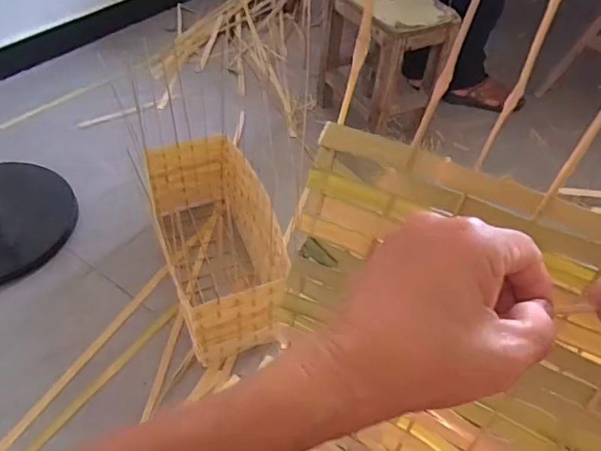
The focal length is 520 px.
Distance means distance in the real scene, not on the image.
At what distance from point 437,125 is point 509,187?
4.358 ft

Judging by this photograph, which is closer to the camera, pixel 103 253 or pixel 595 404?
pixel 595 404

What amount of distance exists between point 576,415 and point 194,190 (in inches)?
41.07

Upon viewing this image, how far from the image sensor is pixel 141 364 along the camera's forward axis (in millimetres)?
1009

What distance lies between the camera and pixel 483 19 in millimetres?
1513

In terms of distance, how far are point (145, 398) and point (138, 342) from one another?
0.361 ft

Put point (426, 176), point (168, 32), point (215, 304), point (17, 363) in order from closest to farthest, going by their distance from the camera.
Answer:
point (426, 176) < point (215, 304) < point (17, 363) < point (168, 32)

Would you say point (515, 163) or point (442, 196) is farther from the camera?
point (515, 163)

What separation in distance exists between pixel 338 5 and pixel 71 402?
1119mm

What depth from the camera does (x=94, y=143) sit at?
63.11 inches

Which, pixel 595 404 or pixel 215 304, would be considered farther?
pixel 215 304

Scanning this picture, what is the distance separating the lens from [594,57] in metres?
1.595

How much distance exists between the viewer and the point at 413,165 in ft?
0.981

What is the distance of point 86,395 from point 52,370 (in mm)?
163

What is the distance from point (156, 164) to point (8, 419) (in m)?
0.578

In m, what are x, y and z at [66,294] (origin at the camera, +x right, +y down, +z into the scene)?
(-0.510, 0.151, 1.128)

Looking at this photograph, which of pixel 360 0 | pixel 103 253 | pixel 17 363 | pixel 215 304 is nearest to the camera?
pixel 215 304

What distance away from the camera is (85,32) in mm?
1630

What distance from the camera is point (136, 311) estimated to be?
1.069 metres

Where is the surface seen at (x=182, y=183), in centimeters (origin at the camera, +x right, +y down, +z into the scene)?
(-27.8, -9.8, 122.2)

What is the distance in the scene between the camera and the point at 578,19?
193.4 cm

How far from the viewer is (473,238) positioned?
22.3cm

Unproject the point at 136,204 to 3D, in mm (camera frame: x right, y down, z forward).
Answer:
(-387, -48, 1218)
